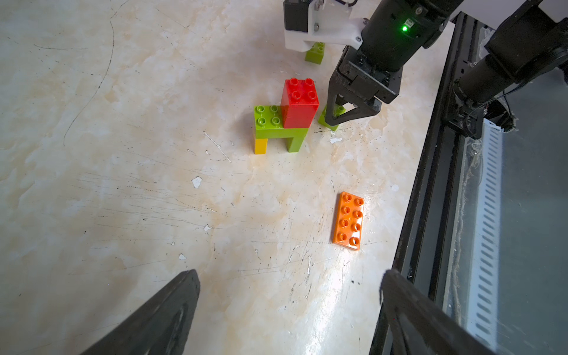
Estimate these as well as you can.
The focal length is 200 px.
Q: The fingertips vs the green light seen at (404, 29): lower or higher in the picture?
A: Lower.
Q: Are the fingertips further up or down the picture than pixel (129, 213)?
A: Down.
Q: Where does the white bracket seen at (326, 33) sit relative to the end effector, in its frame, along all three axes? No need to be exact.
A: 44 mm right, 115 mm up, 192 mm forward.
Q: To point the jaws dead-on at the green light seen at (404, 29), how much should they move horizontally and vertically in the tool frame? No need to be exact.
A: 108 mm right, 114 mm up.
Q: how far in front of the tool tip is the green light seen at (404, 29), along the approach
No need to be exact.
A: 153 mm.
